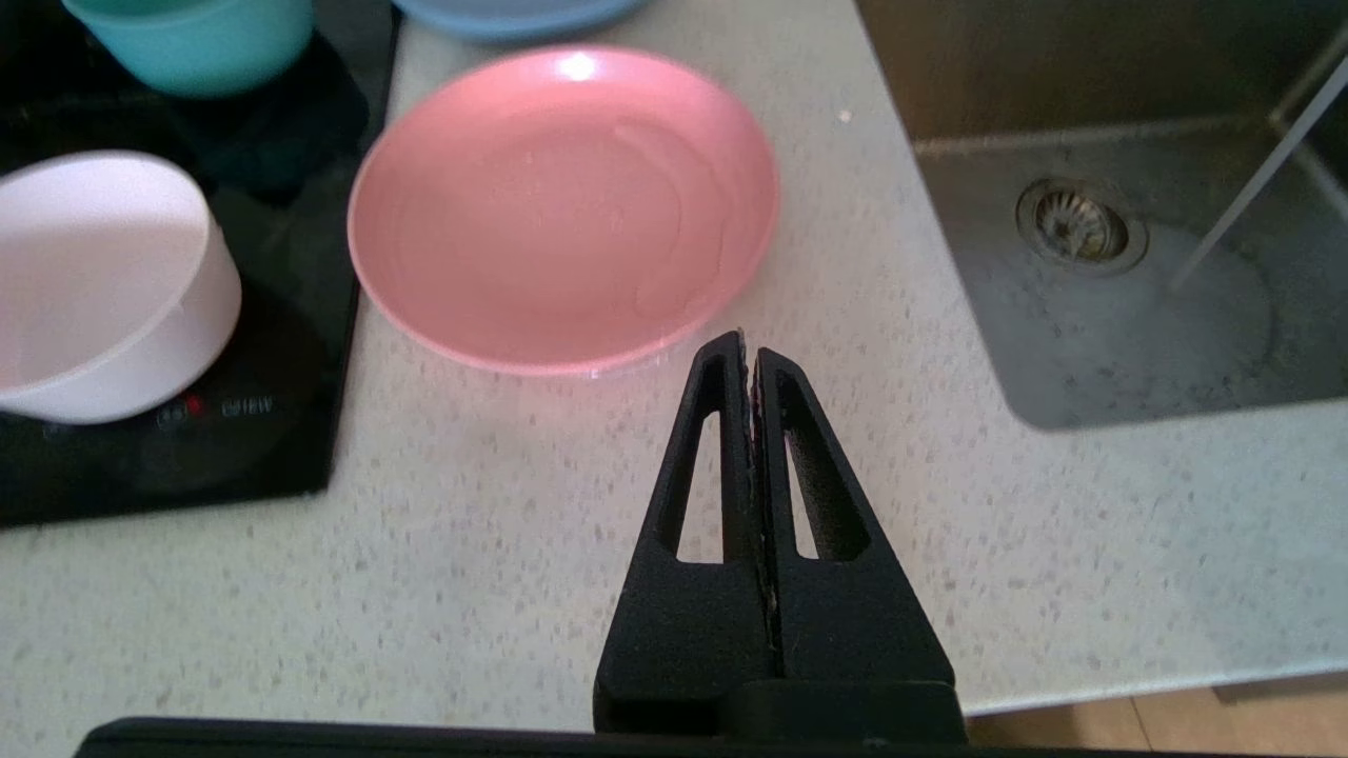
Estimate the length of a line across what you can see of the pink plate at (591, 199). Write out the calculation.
Actual size ≈ 20.5 cm
Edge pixels: (365, 290), (762, 132)
Size in pixels = √((762 - 365)² + (290 - 132)²) = 427 px
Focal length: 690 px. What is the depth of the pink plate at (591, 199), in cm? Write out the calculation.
Depth = focal length × actual size / size in pixels = 690 × 20.5 / 427 = 33.1 cm
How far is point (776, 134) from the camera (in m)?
0.380
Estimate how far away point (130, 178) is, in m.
0.326
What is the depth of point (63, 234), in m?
0.332
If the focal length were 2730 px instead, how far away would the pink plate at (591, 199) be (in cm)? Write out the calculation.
Depth = focal length × actual size / size in pixels = 2730 × 20.5 / 427 = 131.1 cm
